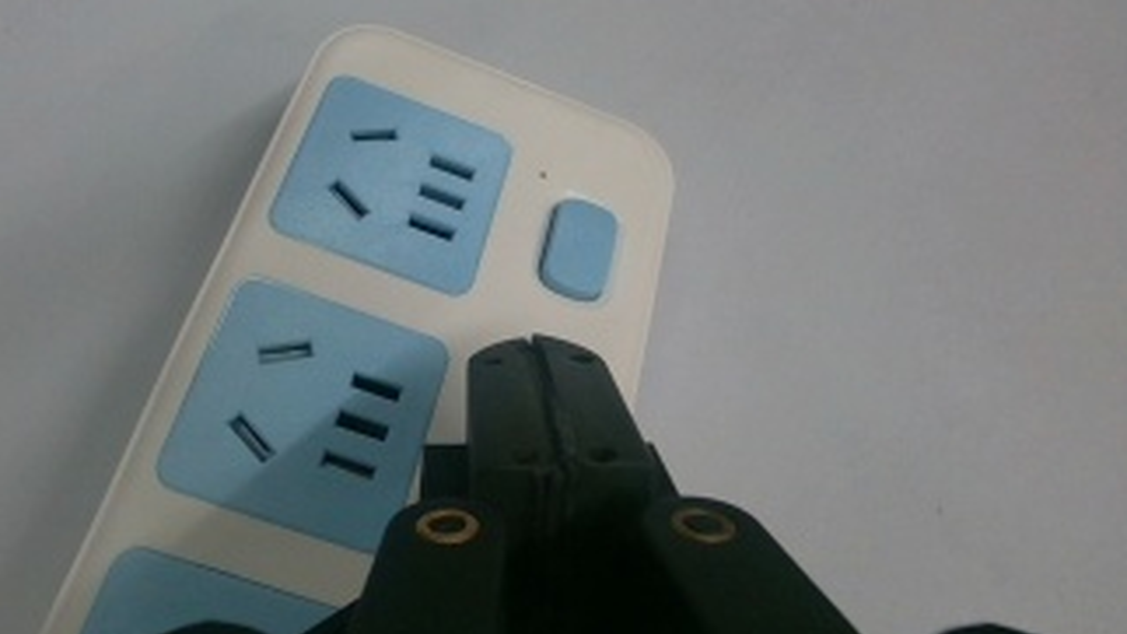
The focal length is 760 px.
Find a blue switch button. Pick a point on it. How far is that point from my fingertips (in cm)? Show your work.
Where the fingertips would meet: at (523, 404), depth ≈ 11.4 cm
Blue switch button: at (579, 246), depth ≈ 13.0 cm
Forward = object depth - fingertip depth = 13.0 - 11.4 = 1.6 cm
Right of the fingertips ≈ 1.1 cm
Down from the fingertips ≈ -2.6 cm
Distance = sqrt(forward^2 + right^2 + down^2) = sqrt(1.6^2 + 1.1^2 + (-2.6)^2) = 3.2 cm
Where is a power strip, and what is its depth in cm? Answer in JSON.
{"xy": [449, 222], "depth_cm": 12.7}
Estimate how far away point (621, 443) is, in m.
0.082
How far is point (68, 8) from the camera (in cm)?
15.9
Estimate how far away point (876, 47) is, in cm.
21.2
